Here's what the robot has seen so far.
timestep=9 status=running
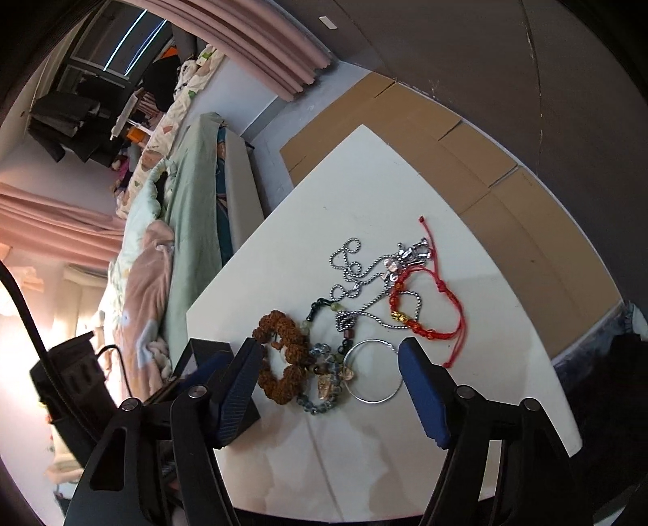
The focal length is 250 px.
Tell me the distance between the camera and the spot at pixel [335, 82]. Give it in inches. 43.4 inches
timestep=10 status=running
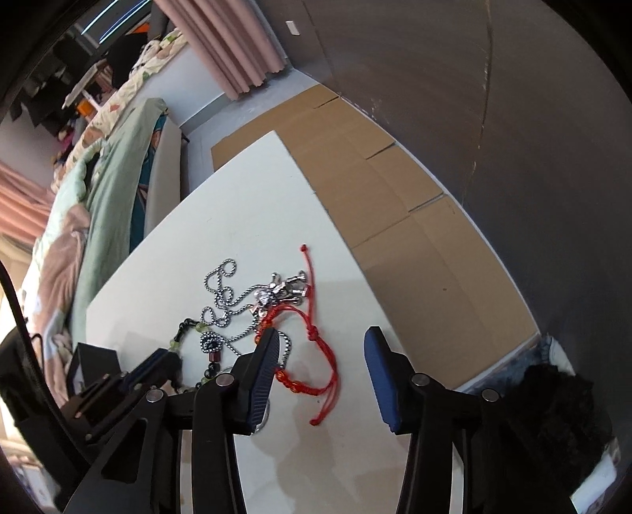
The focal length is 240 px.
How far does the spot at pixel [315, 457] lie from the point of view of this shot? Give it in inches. 4.5 inches
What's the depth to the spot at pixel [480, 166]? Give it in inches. 15.5 inches
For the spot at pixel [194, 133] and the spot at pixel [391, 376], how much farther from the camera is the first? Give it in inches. 46.7 inches
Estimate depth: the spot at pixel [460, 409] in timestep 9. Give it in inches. 2.6 inches
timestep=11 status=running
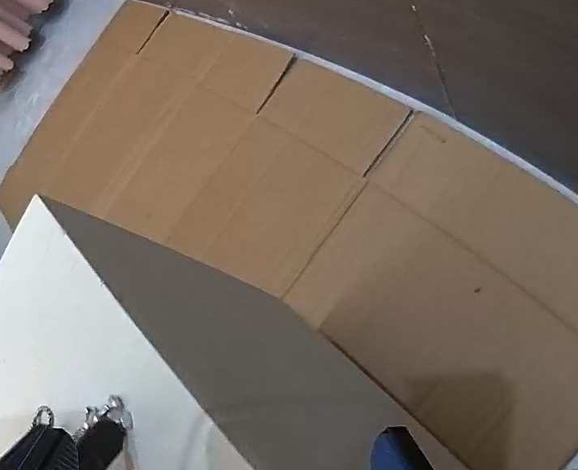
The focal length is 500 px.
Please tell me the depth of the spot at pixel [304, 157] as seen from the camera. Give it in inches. 30.0 inches
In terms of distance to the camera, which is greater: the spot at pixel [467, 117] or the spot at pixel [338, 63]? the spot at pixel [338, 63]
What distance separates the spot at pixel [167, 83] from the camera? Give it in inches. 38.9 inches
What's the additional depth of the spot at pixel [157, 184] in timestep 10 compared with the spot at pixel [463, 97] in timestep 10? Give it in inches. 16.1 inches
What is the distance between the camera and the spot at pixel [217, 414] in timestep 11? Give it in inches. 7.7 inches
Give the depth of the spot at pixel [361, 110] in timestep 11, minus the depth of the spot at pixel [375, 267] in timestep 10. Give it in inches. 5.8 inches
